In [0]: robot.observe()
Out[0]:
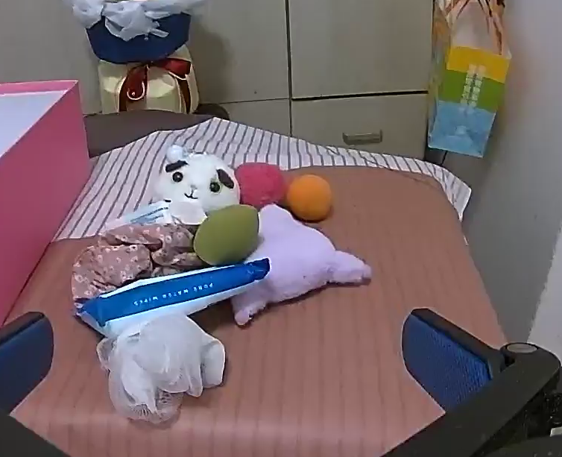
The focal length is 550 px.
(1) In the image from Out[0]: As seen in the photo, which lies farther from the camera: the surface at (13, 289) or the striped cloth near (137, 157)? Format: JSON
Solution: {"answer": "striped cloth near (137, 157)"}
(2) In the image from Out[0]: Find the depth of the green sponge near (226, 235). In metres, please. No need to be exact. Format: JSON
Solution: {"answer_m": 0.39}
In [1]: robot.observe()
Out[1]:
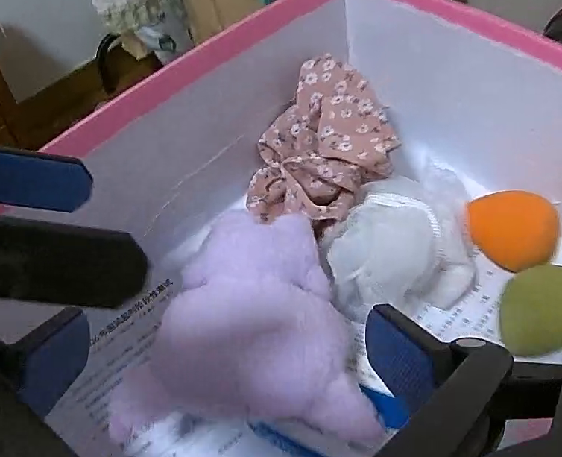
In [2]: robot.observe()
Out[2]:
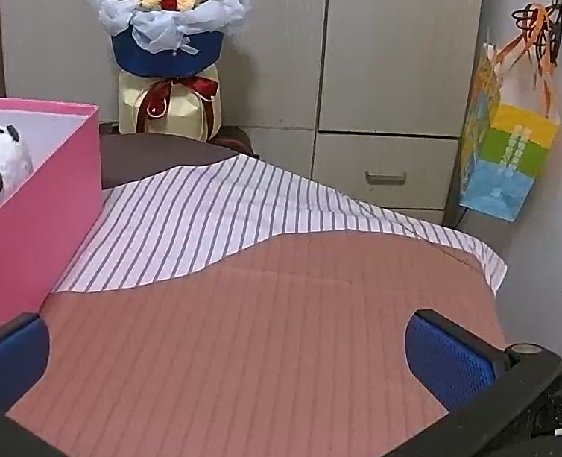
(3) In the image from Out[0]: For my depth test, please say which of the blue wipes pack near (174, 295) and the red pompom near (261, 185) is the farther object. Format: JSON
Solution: {"answer": "red pompom"}
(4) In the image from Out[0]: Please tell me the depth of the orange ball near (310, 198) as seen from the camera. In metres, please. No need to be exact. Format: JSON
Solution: {"answer_m": 0.49}
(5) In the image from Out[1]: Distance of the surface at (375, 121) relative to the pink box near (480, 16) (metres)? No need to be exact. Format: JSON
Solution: {"answer_m": 0.07}
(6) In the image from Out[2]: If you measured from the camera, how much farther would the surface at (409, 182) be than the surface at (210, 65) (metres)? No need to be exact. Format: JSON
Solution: {"answer_m": 0.32}
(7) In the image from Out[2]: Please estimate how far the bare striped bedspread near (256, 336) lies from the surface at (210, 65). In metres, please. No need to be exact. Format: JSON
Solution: {"answer_m": 0.70}
